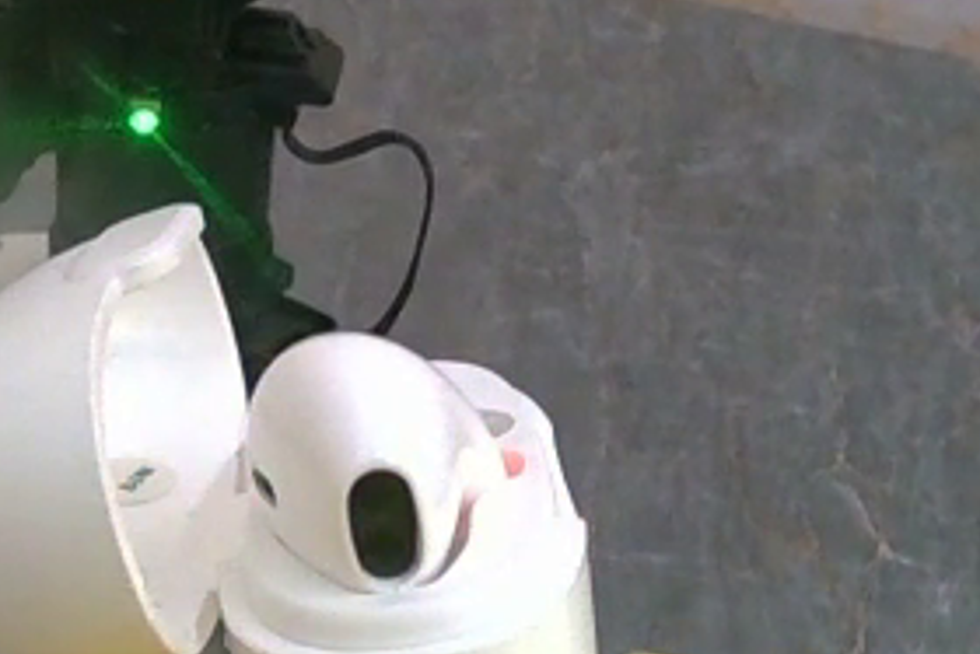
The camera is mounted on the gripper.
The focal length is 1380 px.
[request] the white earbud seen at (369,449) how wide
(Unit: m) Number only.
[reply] 0.013
